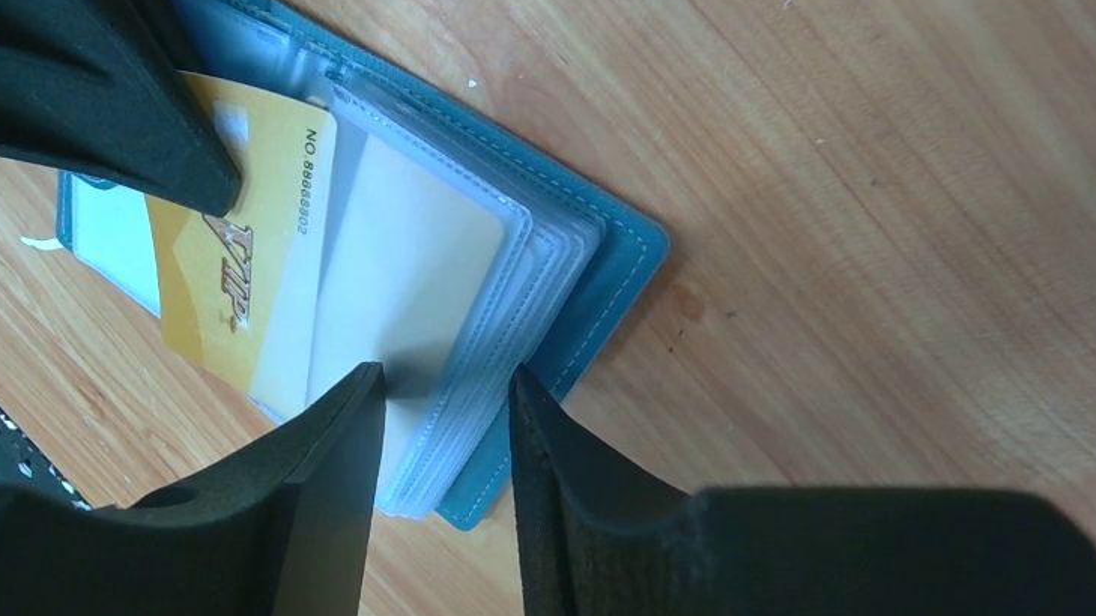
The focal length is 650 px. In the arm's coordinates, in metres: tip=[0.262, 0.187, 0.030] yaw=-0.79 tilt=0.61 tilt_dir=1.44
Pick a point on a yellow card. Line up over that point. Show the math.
Yellow card: at (241, 260)
Where the gripper would land: (441, 375)
Offset right in the image ≈ -0.054 m
Offset up in the image ≈ 0.021 m
Image right, in the arm's axes = (cos(yaw), sin(yaw)) = (cos(-0.79), sin(-0.79)) = (0.704, -0.710)
Image up, in the arm's axes = (-sin(yaw), cos(yaw)) = (0.710, 0.704)
Move = offset right × image right + offset up × image up = -0.054 × (0.704, -0.710) + 0.021 × (0.710, 0.704) = (-0.023, 0.053) m
Goal = tip + move = (0.262, 0.187) + (-0.023, 0.053) = (0.239, 0.240) m
Distance to move = √((-0.023)² + 0.053²) = 0.058 m
Lined up before moving (within 0.02 m)? 0.058 ≥ 0.02, so no
